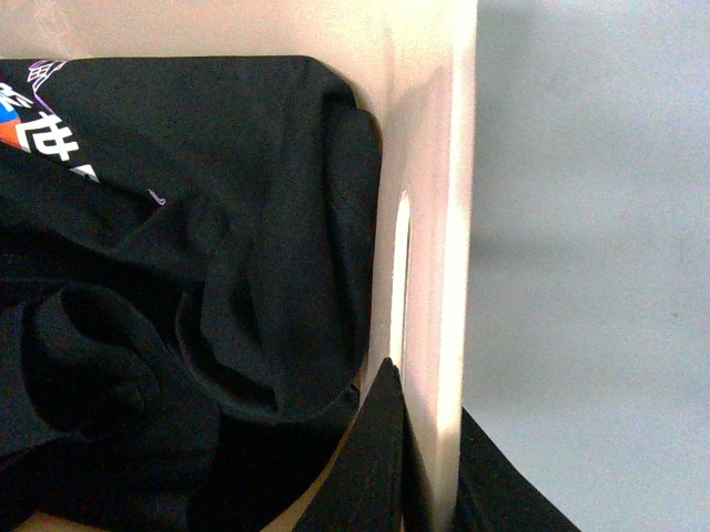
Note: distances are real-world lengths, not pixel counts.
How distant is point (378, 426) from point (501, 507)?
0.023 meters

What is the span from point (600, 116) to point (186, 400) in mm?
316

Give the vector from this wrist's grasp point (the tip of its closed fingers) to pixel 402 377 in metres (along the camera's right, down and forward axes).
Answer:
(0.002, -0.001, -0.010)

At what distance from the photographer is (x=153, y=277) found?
24.4 cm

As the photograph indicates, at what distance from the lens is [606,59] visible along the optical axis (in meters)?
0.294

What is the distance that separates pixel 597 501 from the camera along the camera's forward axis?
299mm

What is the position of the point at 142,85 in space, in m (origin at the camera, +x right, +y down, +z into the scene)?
(-0.100, -0.088, 0.207)

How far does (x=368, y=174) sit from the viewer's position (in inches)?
7.25

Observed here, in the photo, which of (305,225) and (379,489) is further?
(305,225)

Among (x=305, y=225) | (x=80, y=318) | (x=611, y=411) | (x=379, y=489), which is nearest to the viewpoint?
(x=379, y=489)

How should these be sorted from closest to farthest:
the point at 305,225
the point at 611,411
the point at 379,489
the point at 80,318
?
1. the point at 379,489
2. the point at 305,225
3. the point at 80,318
4. the point at 611,411

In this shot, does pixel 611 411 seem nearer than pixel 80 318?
No

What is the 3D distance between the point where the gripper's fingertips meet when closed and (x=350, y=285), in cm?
8.1

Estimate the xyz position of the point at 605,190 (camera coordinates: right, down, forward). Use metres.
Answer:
(0.169, -0.055, 0.296)

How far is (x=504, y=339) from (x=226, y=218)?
196 mm

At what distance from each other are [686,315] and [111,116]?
36.9cm

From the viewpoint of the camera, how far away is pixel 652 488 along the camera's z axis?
0.298m

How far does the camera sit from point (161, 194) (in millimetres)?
239

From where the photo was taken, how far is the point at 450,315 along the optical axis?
6.5 centimetres

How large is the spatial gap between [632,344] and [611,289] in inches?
1.57

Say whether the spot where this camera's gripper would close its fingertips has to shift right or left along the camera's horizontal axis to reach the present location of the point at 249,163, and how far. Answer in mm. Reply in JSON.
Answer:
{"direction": "left", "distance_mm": 59}

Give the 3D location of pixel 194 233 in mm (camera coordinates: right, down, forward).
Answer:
(-87, -21, 238)

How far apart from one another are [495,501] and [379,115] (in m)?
0.161

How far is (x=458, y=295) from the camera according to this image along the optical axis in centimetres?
6.5

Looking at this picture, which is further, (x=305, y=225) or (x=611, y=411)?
(x=611, y=411)

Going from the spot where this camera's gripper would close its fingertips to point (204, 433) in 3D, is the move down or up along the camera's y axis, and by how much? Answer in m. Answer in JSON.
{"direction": "down", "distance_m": 0.066}

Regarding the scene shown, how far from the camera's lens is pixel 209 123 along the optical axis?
0.682 ft
